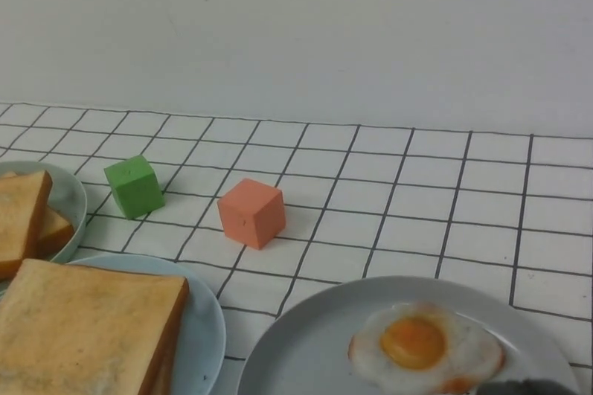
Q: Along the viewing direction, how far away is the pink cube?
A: 496 millimetres
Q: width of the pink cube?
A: 54 millimetres
